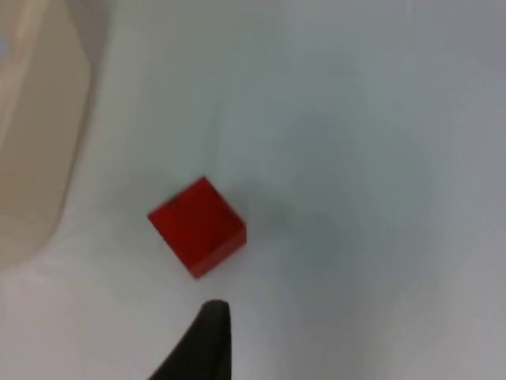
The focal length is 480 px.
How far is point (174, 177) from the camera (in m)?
0.39
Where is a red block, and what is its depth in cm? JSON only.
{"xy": [198, 227], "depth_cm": 32.3}
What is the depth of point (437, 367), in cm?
33.3
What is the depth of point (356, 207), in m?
0.38
